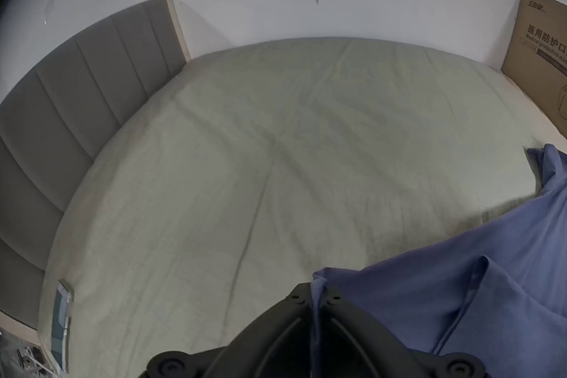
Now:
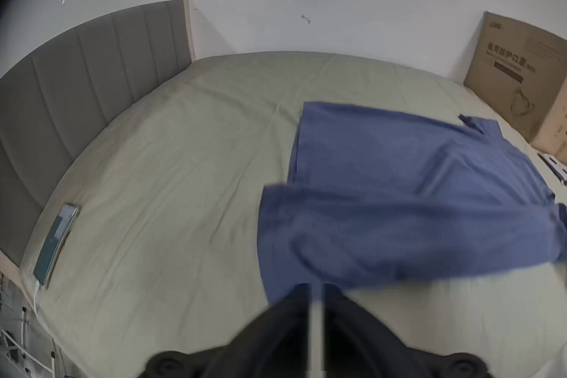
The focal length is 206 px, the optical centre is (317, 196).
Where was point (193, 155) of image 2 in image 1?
[167, 244]
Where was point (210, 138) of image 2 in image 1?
[185, 211]
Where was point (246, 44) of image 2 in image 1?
[245, 35]
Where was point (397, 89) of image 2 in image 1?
[439, 90]
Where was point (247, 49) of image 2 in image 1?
[247, 41]
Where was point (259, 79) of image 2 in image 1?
[256, 88]
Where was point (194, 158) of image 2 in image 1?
[168, 252]
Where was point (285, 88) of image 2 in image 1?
[289, 102]
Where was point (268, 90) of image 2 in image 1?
[265, 108]
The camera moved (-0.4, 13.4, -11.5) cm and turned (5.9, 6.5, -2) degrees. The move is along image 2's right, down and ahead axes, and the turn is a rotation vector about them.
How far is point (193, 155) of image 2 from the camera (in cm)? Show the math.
Same point in image 1: (167, 244)
Lens distortion: too large to triangulate
Estimated depth: about 28.3 cm
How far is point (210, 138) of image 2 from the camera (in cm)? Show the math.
Same point in image 1: (185, 211)
Lens distortion: too large to triangulate
Estimated depth: about 31.3 cm
